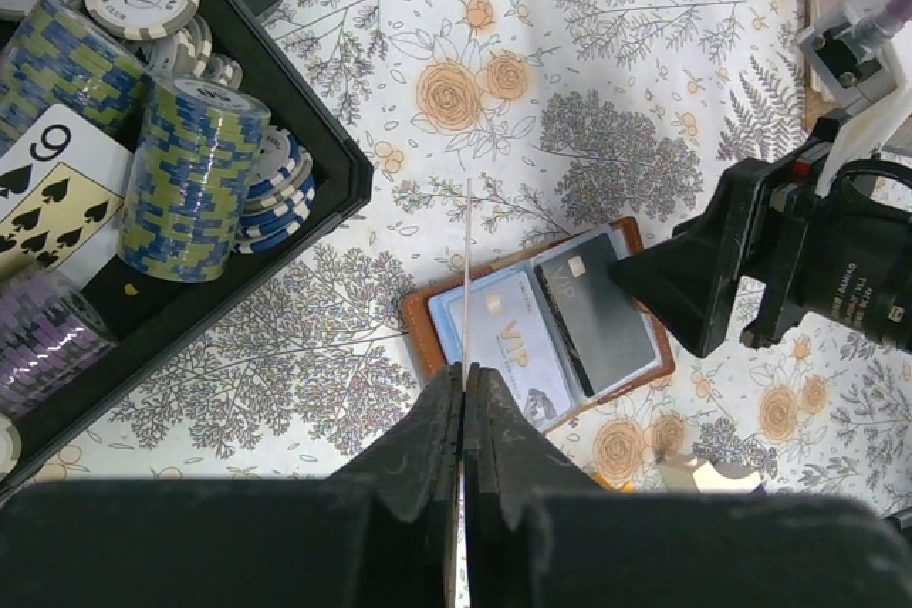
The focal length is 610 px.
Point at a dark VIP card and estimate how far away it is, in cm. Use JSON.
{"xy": [601, 321], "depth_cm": 35.4}
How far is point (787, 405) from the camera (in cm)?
45.4
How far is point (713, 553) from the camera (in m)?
0.031
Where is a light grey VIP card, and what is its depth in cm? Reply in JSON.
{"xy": [513, 350], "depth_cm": 34.9}
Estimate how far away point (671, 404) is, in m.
0.406
